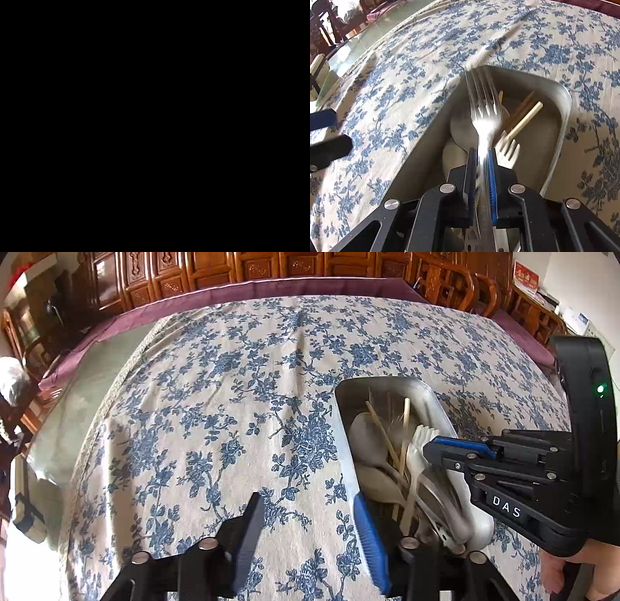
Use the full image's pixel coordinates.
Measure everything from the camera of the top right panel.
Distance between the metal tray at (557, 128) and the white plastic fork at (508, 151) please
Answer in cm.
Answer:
Looks like 7.7 cm.
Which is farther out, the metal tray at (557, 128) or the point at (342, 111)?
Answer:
Farther: the point at (342, 111)
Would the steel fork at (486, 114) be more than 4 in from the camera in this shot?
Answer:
Yes
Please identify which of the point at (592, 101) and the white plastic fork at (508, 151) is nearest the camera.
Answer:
the white plastic fork at (508, 151)
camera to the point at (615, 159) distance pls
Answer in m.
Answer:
Depth: 0.152 m.
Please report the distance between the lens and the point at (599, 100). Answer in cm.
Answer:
Approximately 19.6 cm.
